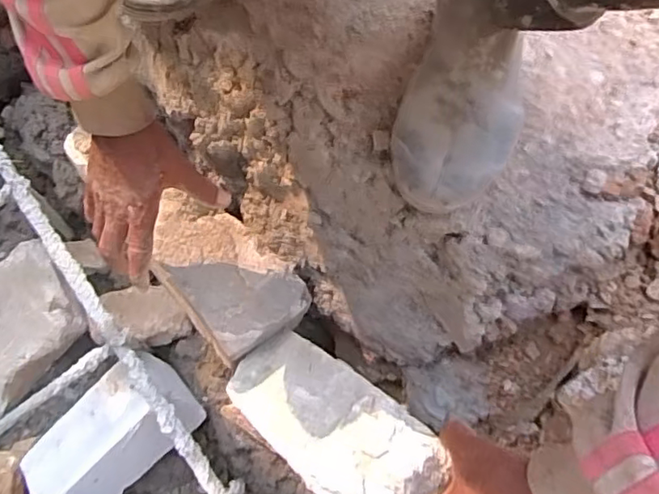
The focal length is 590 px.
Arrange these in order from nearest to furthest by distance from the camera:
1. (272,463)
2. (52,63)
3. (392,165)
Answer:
(52,63) → (392,165) → (272,463)

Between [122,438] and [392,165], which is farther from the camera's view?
[122,438]

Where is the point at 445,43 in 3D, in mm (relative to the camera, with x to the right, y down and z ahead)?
(99, -180, 522)

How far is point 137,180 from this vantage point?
20.00 inches

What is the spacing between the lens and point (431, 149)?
547 mm

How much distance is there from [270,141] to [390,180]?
14.3 centimetres

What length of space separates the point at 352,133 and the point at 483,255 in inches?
6.63

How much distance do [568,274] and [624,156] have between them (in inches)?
4.94

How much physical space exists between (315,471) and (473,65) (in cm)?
36.3

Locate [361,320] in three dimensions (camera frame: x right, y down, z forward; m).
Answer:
(0.031, 0.077, 0.674)

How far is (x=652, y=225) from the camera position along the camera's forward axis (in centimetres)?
56.6

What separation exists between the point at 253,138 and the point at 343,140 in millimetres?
111

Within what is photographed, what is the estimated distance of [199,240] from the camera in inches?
24.96

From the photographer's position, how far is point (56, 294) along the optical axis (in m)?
0.763

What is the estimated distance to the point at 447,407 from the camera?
65.5 cm

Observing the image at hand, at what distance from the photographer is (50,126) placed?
2.585ft

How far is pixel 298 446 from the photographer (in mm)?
531

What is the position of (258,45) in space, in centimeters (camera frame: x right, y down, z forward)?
(-7.8, -21.9, 61.9)

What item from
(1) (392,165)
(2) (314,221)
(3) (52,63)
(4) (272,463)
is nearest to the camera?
(3) (52,63)

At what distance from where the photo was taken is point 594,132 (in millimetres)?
599

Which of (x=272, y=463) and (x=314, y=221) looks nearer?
(x=314, y=221)

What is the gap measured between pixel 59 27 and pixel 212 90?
0.252 meters
